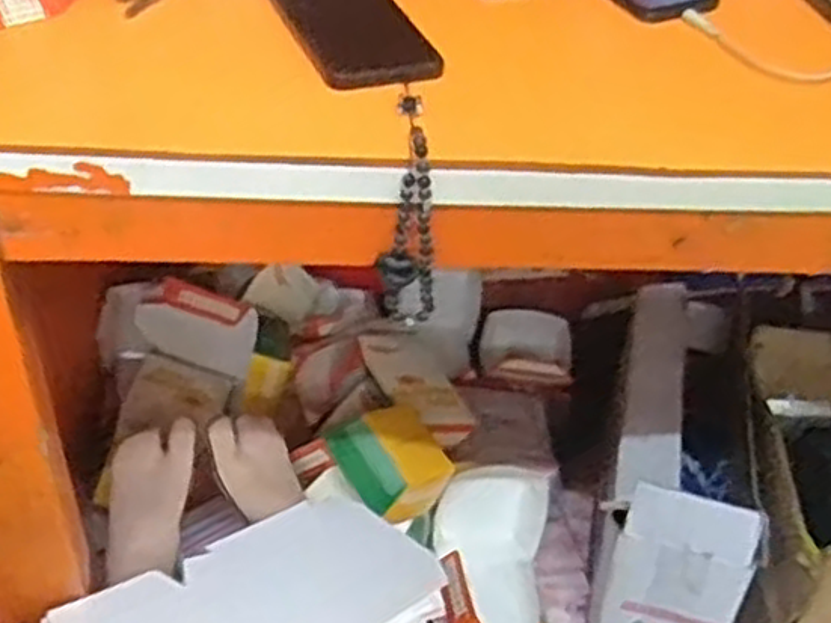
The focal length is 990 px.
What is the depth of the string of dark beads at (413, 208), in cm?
58.6
